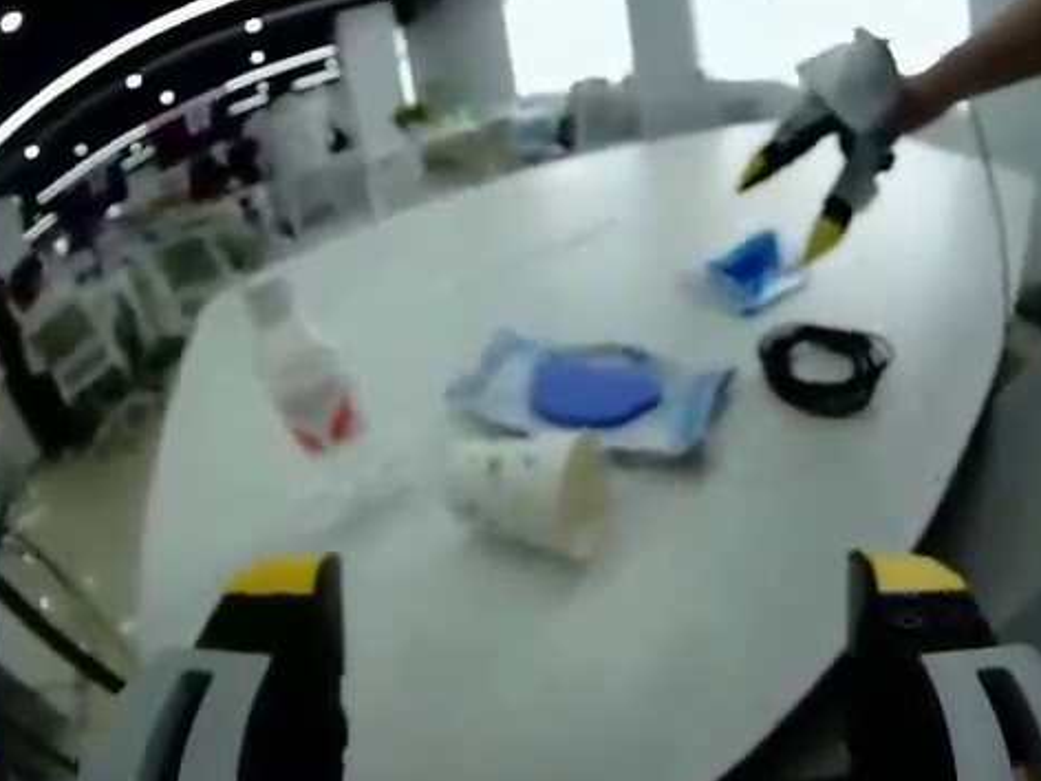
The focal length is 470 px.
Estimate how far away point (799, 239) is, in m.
0.608
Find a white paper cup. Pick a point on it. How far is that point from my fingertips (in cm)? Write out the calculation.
Where the fingertips would meet: at (579, 544), depth ≈ 12.4 cm
White paper cup: at (532, 490), depth ≈ 23.2 cm
Ahead = object depth − fingertip depth = 23.2 − 12.4 = 10.8 cm
Right of the fingertips ≈ -2.6 cm
Down from the fingertips ≈ 1.4 cm
Straight-line distance = √(ahead² + right² + down²) = √(10.8² + (-2.6)² + 1.4²) = 11.2 cm
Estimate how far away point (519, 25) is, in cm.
370.2
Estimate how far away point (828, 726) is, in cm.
14.9
